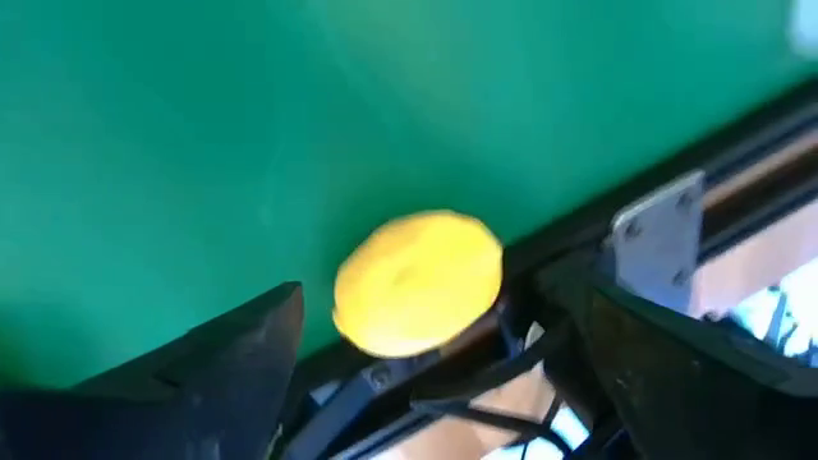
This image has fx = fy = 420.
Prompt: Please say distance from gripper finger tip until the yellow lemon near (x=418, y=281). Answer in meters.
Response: 0.024

